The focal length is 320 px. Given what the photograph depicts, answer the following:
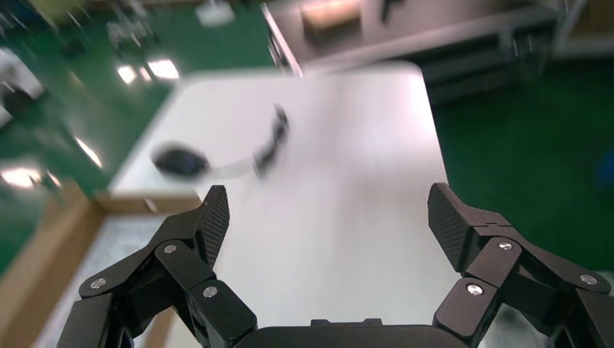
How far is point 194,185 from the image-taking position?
52.7cm

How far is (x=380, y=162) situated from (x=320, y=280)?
23.1 cm

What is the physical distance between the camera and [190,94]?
2.181 feet

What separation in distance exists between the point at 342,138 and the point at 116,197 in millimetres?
385

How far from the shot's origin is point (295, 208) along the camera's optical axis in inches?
19.47

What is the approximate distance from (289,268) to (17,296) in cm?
34.8

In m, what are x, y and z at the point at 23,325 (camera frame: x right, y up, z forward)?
(-0.354, -0.184, 0.390)

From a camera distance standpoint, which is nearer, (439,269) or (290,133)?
(439,269)

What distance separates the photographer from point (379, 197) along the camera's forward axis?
509 millimetres

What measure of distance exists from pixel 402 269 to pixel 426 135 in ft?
0.92

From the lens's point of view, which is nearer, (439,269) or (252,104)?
(439,269)

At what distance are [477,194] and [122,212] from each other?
1.39 metres

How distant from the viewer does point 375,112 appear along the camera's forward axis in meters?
0.63

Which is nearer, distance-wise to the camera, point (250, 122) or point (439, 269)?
point (439, 269)

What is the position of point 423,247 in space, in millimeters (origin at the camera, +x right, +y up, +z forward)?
(166, -100, 453)

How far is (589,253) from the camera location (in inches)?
48.45

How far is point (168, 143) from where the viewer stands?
579mm

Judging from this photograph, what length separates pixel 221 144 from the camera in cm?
57.4

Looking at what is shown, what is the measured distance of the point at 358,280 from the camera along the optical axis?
42.4cm

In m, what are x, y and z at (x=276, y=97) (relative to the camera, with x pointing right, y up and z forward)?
(-0.065, 0.166, 0.653)

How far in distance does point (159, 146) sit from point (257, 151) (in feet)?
0.60
